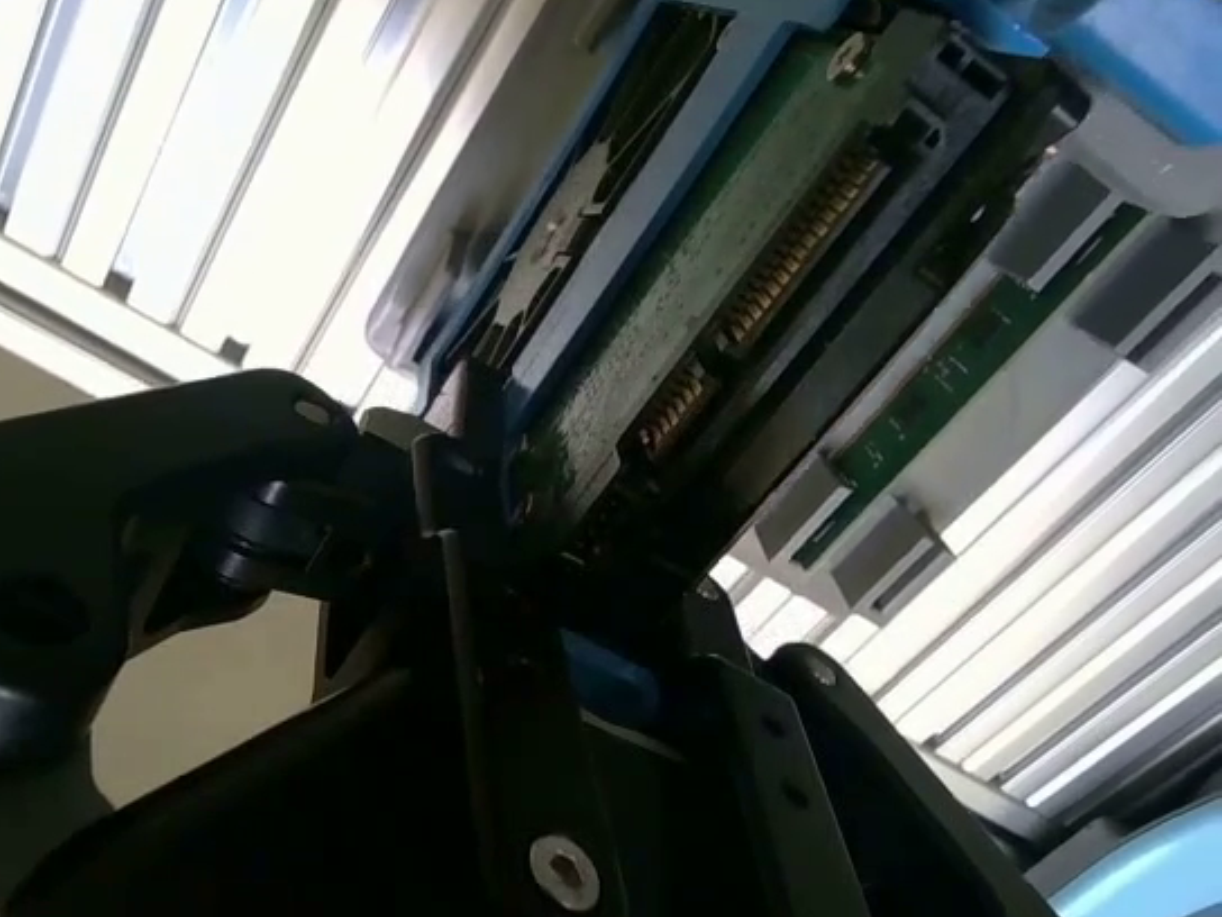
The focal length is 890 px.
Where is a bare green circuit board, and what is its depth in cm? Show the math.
Location: (805, 117)
Edges: (529, 481), (842, 81)
Size in pixels = √((842 - 529)² + (481 - 81)²) = 508 px
Real size ≈ 6.5 cm
Distance from the camera = focal length × real size / size in pixels = 890 × 6.5 / 508 = 11.4 cm
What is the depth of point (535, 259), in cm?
17.9
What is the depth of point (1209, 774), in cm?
36.6
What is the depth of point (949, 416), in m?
0.260
